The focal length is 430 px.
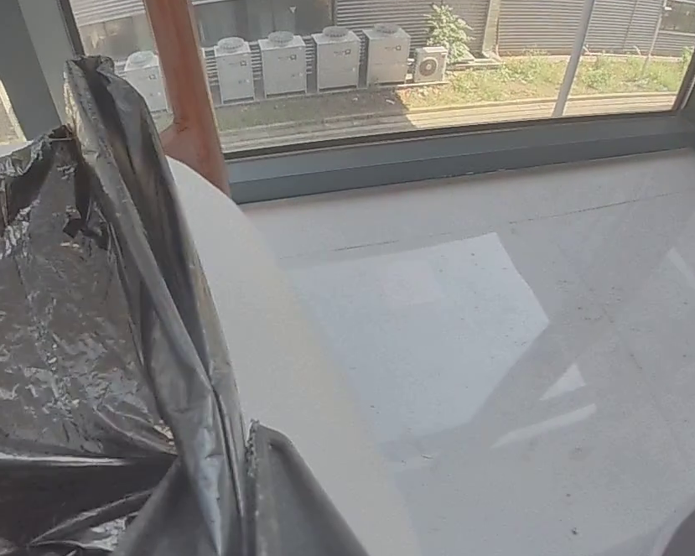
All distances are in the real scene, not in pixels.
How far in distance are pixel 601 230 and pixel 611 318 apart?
0.686ft

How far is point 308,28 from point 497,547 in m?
0.789

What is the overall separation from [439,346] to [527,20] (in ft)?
2.110

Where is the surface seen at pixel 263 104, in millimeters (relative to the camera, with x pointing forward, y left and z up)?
(750, 145, 318)

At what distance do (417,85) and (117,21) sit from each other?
56.6cm

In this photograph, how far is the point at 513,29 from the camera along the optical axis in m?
0.774

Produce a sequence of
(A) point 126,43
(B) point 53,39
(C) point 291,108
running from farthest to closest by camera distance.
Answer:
(C) point 291,108 → (A) point 126,43 → (B) point 53,39

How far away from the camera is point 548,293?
0.717 metres

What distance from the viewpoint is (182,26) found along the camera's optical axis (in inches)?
8.45

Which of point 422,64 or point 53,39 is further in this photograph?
point 422,64

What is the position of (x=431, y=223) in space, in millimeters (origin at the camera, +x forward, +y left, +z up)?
(798, -153, 95)

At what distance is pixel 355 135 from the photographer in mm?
859

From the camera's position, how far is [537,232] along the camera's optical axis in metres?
0.805

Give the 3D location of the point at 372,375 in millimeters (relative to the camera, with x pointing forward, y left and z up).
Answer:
(606, -36, -132)

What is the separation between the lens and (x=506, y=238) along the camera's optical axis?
0.790 m

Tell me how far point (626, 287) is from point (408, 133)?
49.9cm

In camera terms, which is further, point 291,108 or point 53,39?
point 291,108

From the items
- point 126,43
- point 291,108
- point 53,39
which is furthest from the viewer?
point 291,108

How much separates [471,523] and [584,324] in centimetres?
35.7

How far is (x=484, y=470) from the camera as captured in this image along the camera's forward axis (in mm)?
536

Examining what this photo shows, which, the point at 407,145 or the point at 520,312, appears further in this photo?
the point at 407,145

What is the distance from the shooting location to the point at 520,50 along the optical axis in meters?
0.813

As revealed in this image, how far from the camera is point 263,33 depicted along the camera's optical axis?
65.0cm
